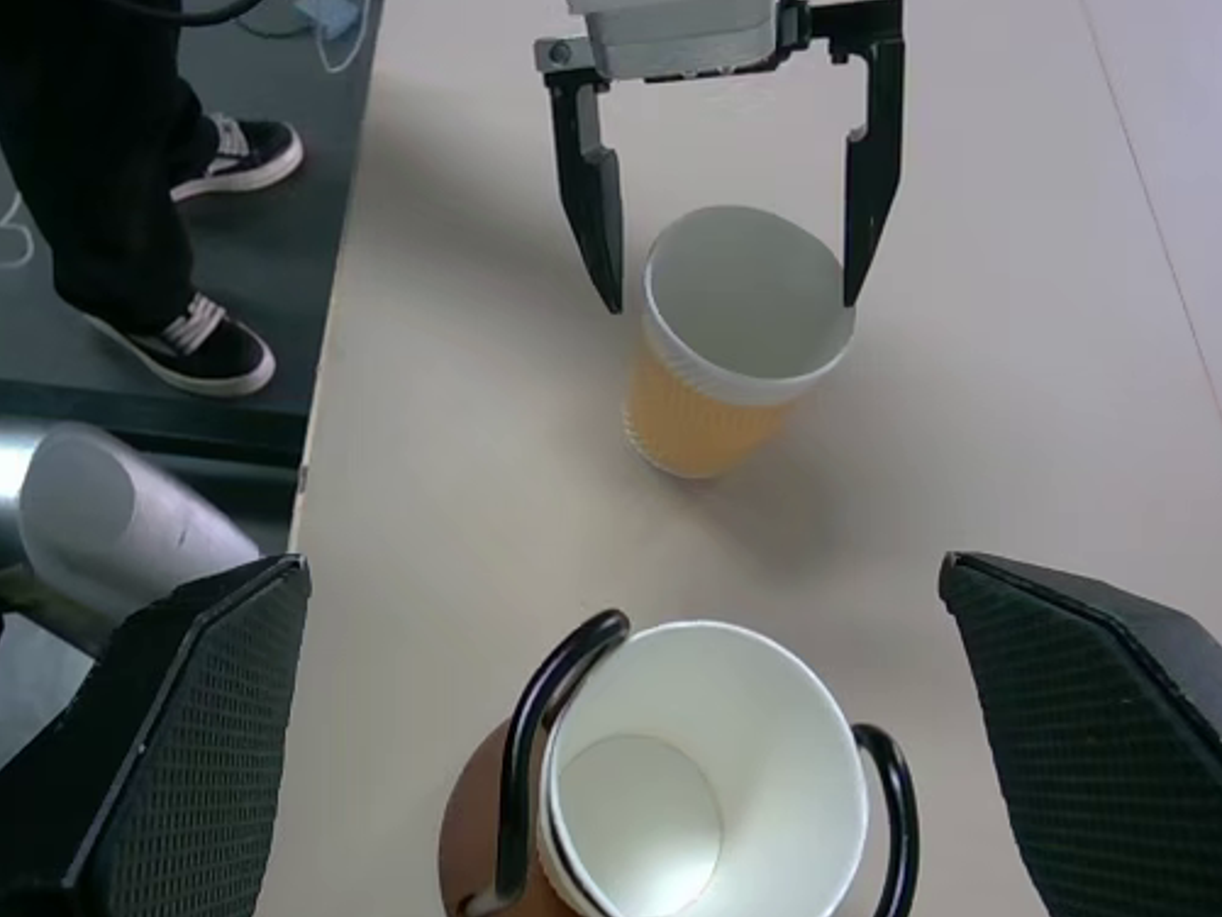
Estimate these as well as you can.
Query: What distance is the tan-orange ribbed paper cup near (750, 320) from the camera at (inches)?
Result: 13.7 inches.
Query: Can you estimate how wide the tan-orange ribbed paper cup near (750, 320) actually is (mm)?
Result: 64 millimeters.
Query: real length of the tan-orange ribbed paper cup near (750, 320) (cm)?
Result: 9.6 centimeters.
